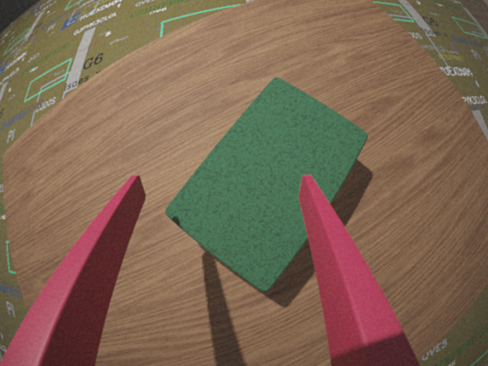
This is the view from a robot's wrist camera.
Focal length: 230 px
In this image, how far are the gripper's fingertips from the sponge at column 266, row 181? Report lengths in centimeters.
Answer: 3 centimeters
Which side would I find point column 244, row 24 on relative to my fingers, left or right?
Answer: Right
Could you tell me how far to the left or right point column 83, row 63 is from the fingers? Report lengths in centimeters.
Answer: Left: 18 centimeters
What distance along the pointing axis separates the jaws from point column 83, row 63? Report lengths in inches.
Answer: 6 inches
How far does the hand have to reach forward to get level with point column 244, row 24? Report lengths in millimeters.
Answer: 168 millimeters
